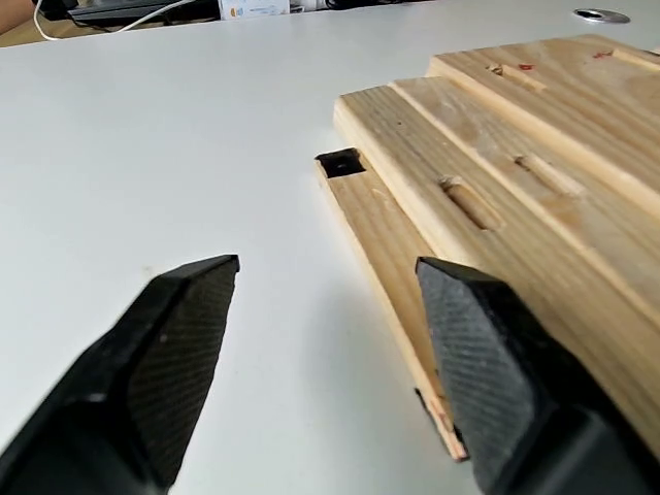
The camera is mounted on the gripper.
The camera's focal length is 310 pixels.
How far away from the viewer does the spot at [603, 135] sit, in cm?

roughly 14.2 cm

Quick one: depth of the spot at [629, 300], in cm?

roughly 9.4 cm

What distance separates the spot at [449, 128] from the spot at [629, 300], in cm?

roughly 10.6 cm

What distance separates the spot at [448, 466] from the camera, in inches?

roughly 3.3 in

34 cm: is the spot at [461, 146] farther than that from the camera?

no

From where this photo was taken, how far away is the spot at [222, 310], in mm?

roughly 87 mm

